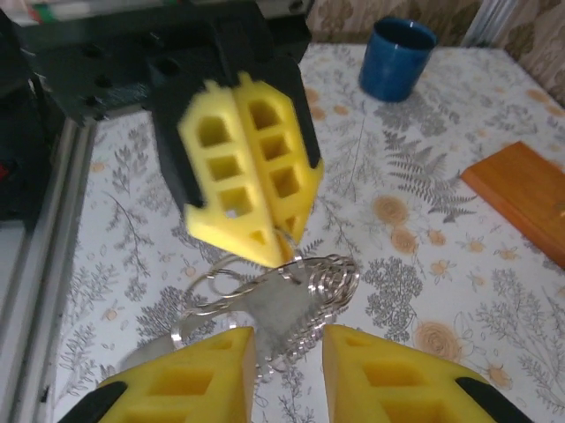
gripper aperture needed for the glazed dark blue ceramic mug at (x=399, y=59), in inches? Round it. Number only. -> 3
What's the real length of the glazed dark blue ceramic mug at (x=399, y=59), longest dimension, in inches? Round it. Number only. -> 5
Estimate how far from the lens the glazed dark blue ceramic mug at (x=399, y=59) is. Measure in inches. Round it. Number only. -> 18
